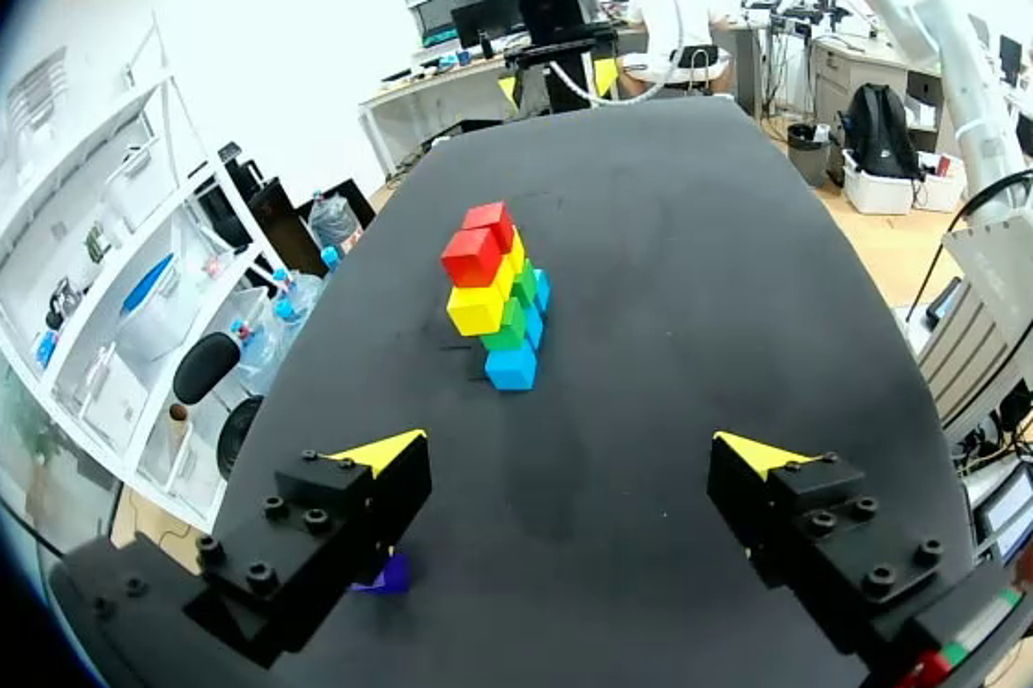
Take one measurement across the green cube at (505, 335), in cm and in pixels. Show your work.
Actual span ≈ 3.8 cm
Edges: (495, 350), (523, 311)
Span in the image = √((523 - 495)² + (350 - 311)²) = 48 px
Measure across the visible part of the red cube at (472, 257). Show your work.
Actual span ≈ 4.1 cm
Edges: (472, 229), (472, 286)
Span in the image = 286 - 229 = 57 px
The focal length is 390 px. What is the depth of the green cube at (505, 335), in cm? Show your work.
Distance from the camera = focal length × actual span / span in the image = 390 × 3.8 / 48 = 30.9 cm
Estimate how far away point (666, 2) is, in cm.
162.8
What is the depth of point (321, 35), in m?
1.888
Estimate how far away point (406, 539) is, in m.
0.227
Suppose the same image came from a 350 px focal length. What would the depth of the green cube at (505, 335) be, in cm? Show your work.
Distance from the camera = focal length × actual span / span in the image = 350 × 3.8 / 48 = 27.7 cm
